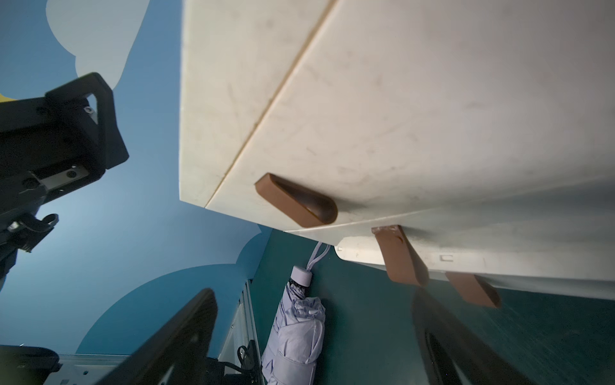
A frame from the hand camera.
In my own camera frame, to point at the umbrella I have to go down.
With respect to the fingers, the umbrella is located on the left.
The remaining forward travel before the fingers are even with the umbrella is 12 centimeters.
